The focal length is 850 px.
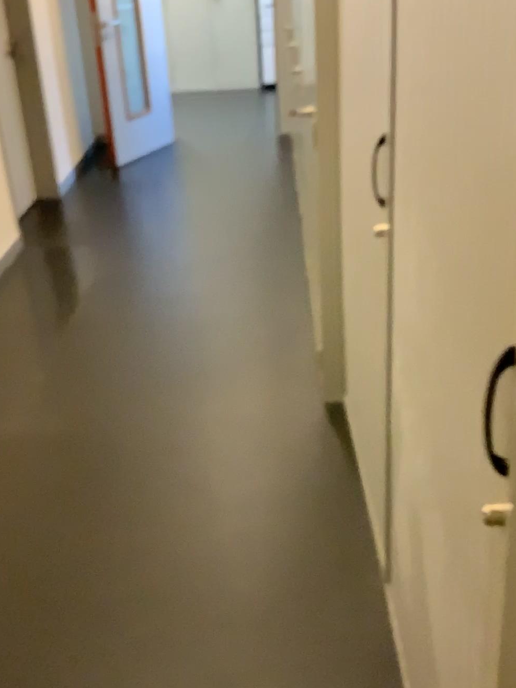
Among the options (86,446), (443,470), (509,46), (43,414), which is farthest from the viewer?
(43,414)

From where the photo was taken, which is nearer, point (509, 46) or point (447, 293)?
point (509, 46)

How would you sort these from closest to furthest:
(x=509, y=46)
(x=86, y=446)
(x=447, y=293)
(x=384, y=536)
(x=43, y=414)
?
(x=509, y=46) → (x=447, y=293) → (x=384, y=536) → (x=86, y=446) → (x=43, y=414)

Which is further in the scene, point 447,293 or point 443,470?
point 443,470

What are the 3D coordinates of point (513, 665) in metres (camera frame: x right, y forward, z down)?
(0.29, 0.97, 0.37)

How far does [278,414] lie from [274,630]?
1061mm

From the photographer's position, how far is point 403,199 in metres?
1.44

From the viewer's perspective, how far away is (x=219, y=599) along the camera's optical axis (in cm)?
219

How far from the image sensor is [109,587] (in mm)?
2261

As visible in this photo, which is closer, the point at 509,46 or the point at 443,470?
the point at 509,46

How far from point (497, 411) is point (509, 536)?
0.13 metres

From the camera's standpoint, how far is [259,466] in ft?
9.02

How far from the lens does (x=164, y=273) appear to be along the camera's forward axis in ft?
14.6

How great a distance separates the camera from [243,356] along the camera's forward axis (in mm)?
3487

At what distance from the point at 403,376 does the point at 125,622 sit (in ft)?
3.46

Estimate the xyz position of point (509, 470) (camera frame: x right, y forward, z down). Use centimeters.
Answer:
(25, 85, 13)

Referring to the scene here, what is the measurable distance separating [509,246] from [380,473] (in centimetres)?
109

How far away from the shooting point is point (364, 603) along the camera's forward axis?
2.15 meters

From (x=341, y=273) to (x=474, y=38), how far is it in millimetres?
1917

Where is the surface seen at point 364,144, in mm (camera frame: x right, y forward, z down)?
(296, 2365, -553)

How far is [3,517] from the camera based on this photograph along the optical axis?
8.46 ft

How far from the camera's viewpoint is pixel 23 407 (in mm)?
3196

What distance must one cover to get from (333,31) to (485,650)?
1619 mm
